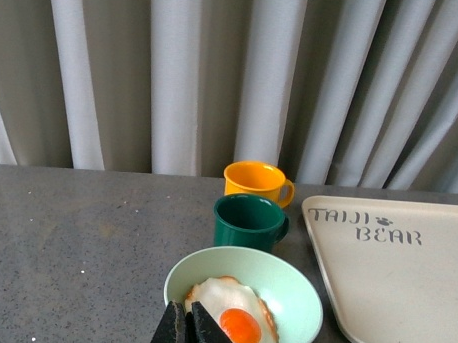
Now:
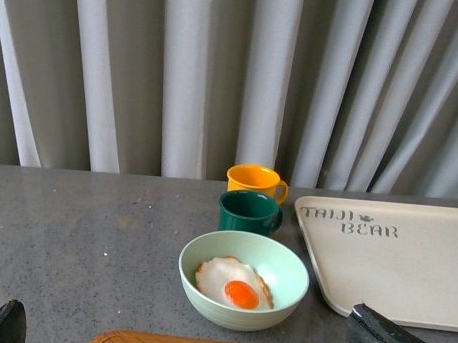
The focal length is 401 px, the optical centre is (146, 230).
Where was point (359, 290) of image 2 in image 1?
[379, 315]
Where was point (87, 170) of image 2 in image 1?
[68, 167]
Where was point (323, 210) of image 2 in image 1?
[334, 212]
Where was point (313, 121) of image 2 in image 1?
[323, 109]
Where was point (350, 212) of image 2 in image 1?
[365, 214]
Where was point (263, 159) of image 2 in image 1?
[266, 153]
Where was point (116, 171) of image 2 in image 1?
[100, 168]
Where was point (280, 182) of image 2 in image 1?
[285, 182]
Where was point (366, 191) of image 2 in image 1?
[382, 187]
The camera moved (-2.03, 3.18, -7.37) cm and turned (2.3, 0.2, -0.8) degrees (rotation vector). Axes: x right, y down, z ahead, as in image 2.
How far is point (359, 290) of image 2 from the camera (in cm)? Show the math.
In image 1: (379, 315)
Lens distortion: small
Without the rotation = (379, 315) rotated by (-2.3, -0.2, 0.8) degrees = (378, 335)
Disparity in y = 335 - 290 = 45 px
Pixels from centre = 335 - 230 = 105 px
Depth = (focal length * move down - pixels from centre * move ahead) / disparity = (401 * 3.18 - 105 * (-7.37)) / 45 = (1275.18 - (-773.85)) / 45 = 2049.03 / 45 = 45.5 cm
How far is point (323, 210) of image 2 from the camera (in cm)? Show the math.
In image 1: (334, 212)
Lens distortion: small
Without the rotation = (334, 212) rotated by (-2.3, -0.2, 0.8) degrees = (332, 231)
Disparity in y = 231 - 210 = 21 px
Pixels from centre = 231 - 230 = 1 px
Depth = (focal length * move down - pixels from centre * move ahead) / disparity = (401 * 3.18 - 1 * (-7.37)) / 21 = (1275.18 - (-7.37)) / 21 = 1282.55 / 21 = 61.1 cm
